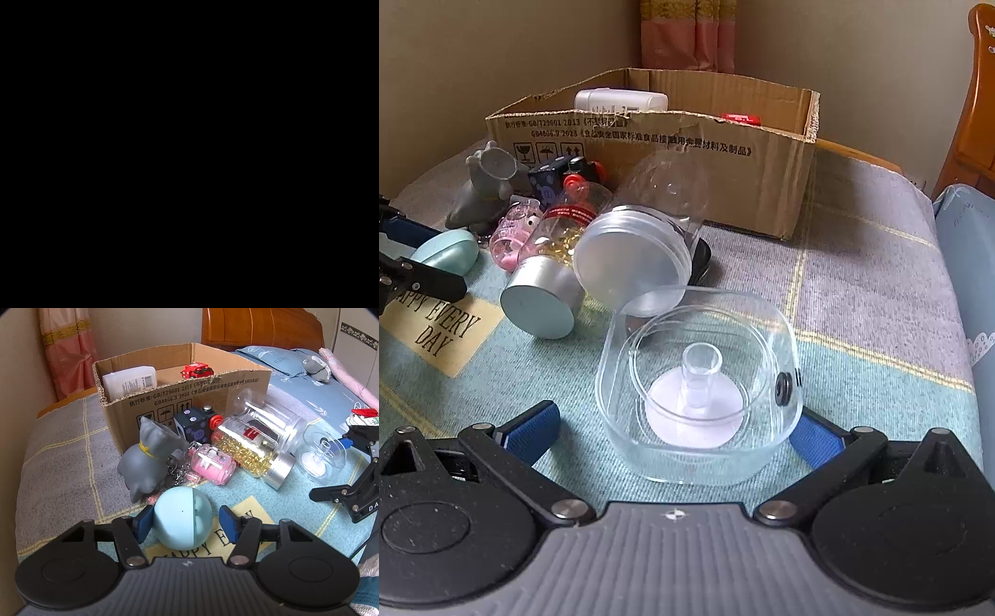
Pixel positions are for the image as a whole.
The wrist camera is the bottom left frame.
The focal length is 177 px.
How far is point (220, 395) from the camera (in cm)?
21.5
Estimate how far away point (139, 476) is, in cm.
15.5
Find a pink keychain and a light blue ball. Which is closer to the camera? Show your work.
Pink keychain: pixel (211, 465), depth ≈ 17.1 cm
Light blue ball: pixel (182, 518), depth ≈ 12.4 cm
Compare the depths: 12.4 < 17.1
Answer: light blue ball
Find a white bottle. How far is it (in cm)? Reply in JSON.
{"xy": [130, 381], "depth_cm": 24.4}
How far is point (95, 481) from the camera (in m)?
0.183
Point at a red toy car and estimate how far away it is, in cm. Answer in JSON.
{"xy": [197, 369], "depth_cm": 27.8}
